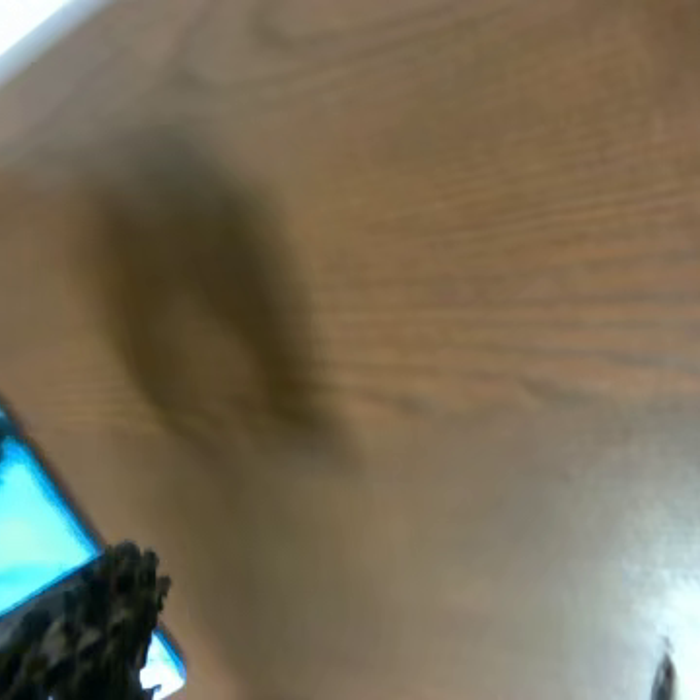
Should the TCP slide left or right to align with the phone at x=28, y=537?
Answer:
Left
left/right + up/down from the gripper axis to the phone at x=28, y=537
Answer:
17.5 centimetres left, 11.6 centimetres down
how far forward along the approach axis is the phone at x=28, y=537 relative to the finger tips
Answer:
13.9 centimetres
